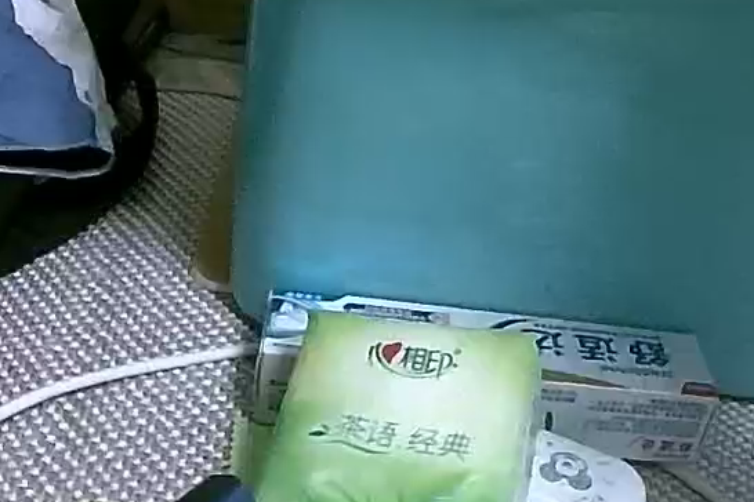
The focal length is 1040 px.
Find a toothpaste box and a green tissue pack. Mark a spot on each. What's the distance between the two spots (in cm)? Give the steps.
Toothpaste box: at (638, 393), depth ≈ 26.8 cm
Green tissue pack: at (392, 475), depth ≈ 20.3 cm
Offset across the image ≈ 5.8 cm
Depth offset = 26.8 − 20.3 = 6.5 cm
Distance = √(offset across the image² + depth offset²) = √(5.8² + 6.5²) = 8.7 cm
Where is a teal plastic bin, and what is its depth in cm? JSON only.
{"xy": [554, 76], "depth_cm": 23.8}
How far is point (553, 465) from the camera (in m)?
0.24
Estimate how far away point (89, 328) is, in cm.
27.3
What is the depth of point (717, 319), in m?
0.29
